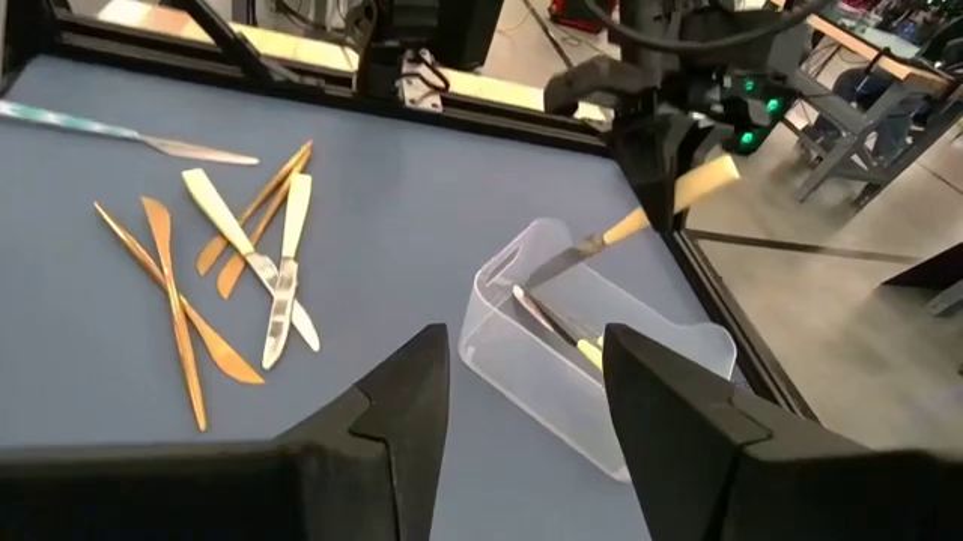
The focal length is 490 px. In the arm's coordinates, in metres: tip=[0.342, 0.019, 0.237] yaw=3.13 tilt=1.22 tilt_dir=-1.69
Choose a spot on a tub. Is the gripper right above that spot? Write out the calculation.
Tub: at (519, 356)
Spot straight below the gripper: below the picture
Error right in the picture ≈ 0.071 m
Error up in the picture ≈ 0.155 m
Picture right, in the arm's axes = (cos(yaw), sin(yaw)) = (cos(3.13), sin(3.13)) = (-1.000, 0.012)
Picture up, in the arm's axes = (-sin(yaw), cos(yaw)) = (-0.012, -1.000)
Move = error right × picture right + error up × picture up = 0.071 × (-1.000, 0.012) + 0.155 × (-0.012, -1.000) = (-0.073, -0.154) m
Target = tip + move = (0.342, 0.019) + (-0.073, -0.154) = (0.269, -0.135) m
Distance to move = √((-0.073)² + (-0.154)²) = 0.170 m
Lined up (within 0.02 m)? 0.170 ≥ 0.02, so no
